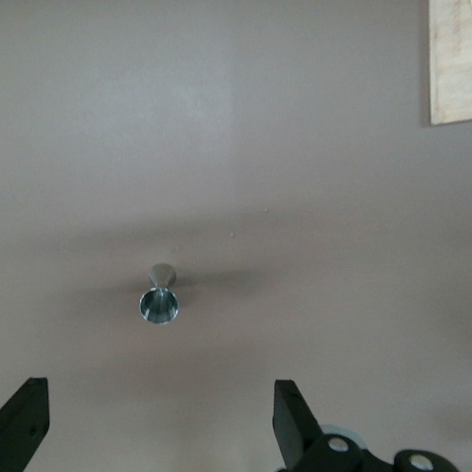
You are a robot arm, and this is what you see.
Which way is the metal jigger at (159, 305) from the fingertips, left or right, and how far? Measure in mm. No need to be exact.

left by 26 millimetres

Range to the metal jigger at (159, 305)? Measure in mm. No need to be exact.

approximately 484 millimetres

